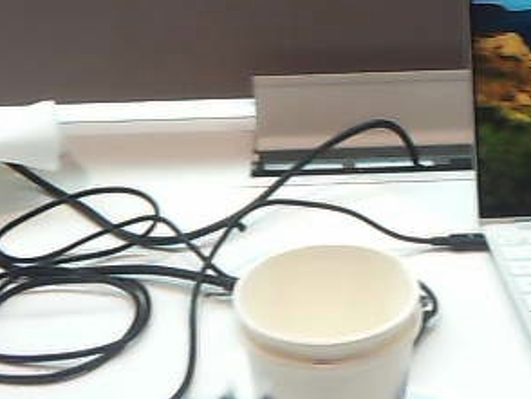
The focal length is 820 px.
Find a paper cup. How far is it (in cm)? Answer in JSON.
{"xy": [326, 313], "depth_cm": 35.5}
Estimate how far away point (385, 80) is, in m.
0.72
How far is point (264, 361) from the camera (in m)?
0.30
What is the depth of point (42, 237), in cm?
56.4
